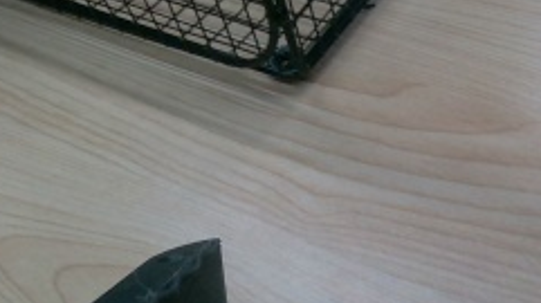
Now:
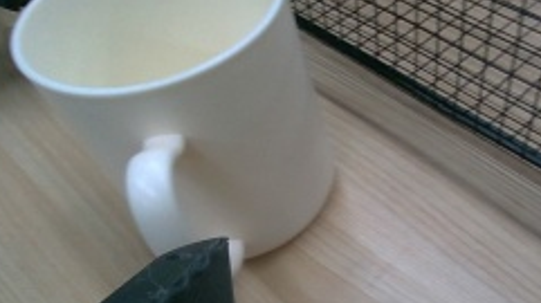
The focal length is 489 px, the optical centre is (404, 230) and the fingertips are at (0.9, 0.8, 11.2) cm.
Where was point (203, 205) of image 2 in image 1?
out of view
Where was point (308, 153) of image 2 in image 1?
out of view
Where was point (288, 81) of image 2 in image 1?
out of view
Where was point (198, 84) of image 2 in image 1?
out of view
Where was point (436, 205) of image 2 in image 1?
[19, 84]
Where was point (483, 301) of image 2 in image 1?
[51, 153]
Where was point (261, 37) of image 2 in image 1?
out of view
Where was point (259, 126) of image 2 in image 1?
out of view
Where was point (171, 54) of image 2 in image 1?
out of view
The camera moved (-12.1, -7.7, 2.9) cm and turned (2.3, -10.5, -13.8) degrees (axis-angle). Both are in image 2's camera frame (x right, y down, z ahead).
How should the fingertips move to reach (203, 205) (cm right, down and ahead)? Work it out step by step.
In image 1: out of view, so can't triangulate
Depth by eye ≈ 15.9 cm
Right of the camera = (x − centre x) × depth ÷ focal length = (203 − 404) × 15.9 ÷ 489 = -6.5 cm
Down from the camera = (y − centre y) × depth ÷ focal length = (205 − 230) × 15.9 ÷ 489 = -0.8 cm
Offset = (right, down, depth) − fingertips = (-6.5, -0.8, 15.9) − (0.9, 0.8, 11.2) = (-7.4, -1.6, 4.7) cm
Between the fingers? no
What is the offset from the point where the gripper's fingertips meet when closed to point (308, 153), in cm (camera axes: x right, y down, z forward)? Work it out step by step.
In image 1: out of view, so can't triangulate
Depth by eye ≈ 18.1 cm
Right of the camera = (x − centre x) × depth ÷ focal length = (308 − 404) × 18.1 ÷ 489 = -3.6 cm
Down from the camera = (y − centre y) × depth ÷ focal length = (153 − 230) × 18.1 ÷ 489 = -2.9 cm
Offset = (right, down, depth) − fingertips = (-3.6, -2.9, 18.1) − (0.9, 0.8, 11.2) = (-4.5, -3.7, 6.9) cm
Between the fingers? no
